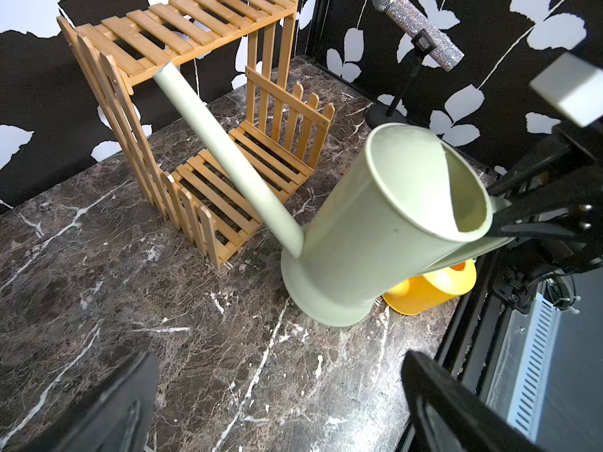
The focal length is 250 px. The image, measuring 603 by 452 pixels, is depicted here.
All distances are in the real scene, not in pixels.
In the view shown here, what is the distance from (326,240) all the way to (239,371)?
25.1 cm

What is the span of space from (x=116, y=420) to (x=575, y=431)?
2.116 ft

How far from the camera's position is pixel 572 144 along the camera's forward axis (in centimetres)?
20.8

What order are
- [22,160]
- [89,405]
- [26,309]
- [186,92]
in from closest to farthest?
[89,405] < [186,92] < [26,309] < [22,160]

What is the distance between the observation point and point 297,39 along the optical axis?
0.80m

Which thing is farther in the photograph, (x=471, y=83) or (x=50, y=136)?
(x=471, y=83)

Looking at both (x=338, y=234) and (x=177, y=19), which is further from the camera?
(x=177, y=19)

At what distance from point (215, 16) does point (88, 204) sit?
461 mm

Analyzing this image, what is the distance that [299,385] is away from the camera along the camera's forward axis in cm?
38.5

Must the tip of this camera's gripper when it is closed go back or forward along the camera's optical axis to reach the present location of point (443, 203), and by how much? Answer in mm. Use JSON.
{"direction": "forward", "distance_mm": 86}

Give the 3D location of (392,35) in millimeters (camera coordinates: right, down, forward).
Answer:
(256, -507, 732)

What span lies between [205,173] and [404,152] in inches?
16.60

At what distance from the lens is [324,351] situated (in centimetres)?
41.5

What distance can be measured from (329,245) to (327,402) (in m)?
0.26

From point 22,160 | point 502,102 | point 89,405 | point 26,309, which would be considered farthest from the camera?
point 502,102

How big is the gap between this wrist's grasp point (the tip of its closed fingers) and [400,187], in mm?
143

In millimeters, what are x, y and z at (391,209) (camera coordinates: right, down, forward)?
(63, -11, 187)

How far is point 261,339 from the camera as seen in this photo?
40.3 cm

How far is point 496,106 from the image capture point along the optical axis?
0.69 m

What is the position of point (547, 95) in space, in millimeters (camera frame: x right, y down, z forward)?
(148, -75, 166)

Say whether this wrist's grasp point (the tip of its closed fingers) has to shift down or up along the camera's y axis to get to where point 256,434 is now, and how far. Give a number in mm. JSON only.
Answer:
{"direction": "down", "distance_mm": 216}

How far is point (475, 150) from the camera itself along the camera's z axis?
78.3 cm

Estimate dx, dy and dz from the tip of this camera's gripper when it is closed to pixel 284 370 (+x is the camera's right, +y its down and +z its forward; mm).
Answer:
(-19, 158, 294)

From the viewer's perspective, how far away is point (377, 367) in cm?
42.1

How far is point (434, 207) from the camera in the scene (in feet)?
0.60

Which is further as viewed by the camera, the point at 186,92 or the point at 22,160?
the point at 22,160

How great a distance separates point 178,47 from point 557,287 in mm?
774
